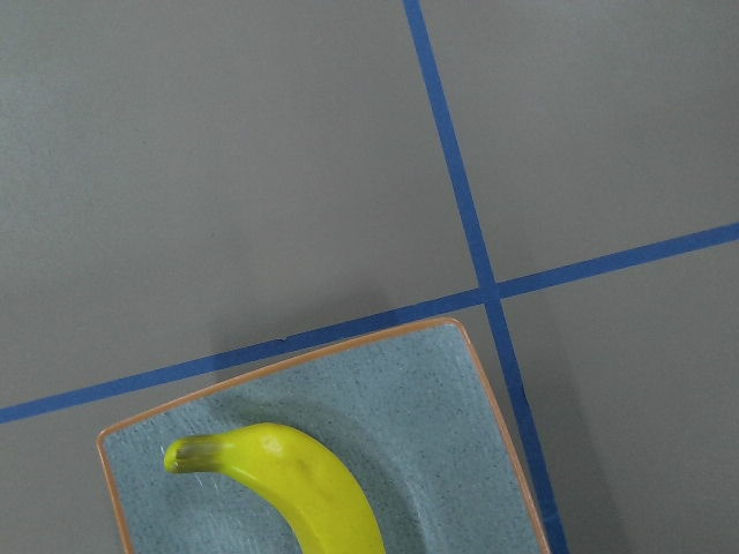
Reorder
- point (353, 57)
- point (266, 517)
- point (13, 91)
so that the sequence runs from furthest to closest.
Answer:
point (13, 91), point (353, 57), point (266, 517)

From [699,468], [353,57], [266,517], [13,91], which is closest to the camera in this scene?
[266,517]

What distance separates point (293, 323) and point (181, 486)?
11.5cm

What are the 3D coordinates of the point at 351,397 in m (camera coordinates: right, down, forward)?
(-0.010, 0.066, 0.297)

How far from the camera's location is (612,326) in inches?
12.91

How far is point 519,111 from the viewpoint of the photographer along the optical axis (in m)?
0.34

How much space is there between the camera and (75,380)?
363mm

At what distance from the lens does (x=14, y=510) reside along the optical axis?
361 millimetres

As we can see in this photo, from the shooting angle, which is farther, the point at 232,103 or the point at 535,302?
the point at 232,103

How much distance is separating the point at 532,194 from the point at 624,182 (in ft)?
0.18

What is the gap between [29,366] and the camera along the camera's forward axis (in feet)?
1.21

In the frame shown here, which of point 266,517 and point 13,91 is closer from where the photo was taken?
point 266,517

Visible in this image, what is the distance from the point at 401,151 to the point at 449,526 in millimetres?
226

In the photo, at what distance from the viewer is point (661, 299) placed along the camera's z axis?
326 mm

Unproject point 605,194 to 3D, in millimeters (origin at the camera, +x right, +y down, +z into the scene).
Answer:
(147, -53, 334)

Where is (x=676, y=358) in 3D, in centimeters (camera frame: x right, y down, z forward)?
(18.5, 4.8, 32.2)

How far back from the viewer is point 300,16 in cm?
36.5

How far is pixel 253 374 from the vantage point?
11.40 inches

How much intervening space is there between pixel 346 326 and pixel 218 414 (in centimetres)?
9.6

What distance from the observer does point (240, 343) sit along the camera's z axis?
1.155ft

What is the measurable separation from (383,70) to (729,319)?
0.27 m

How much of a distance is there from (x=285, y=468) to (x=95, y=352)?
175 mm
